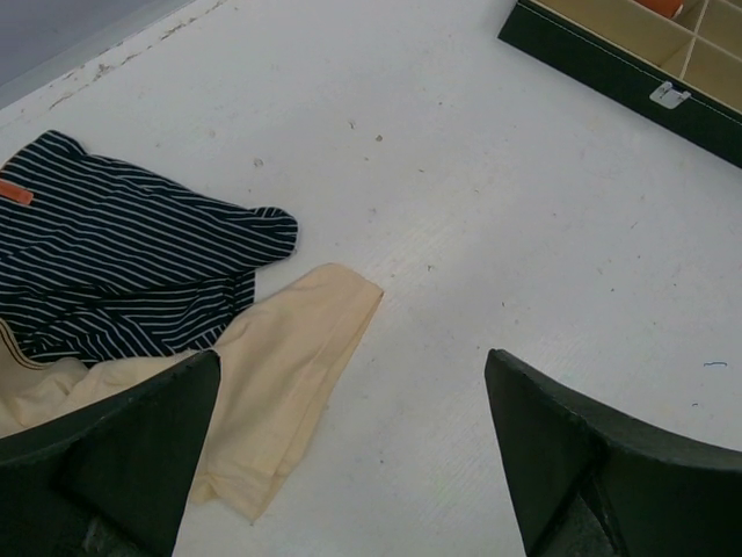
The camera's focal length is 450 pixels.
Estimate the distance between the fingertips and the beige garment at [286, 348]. around 19.2 centimetres
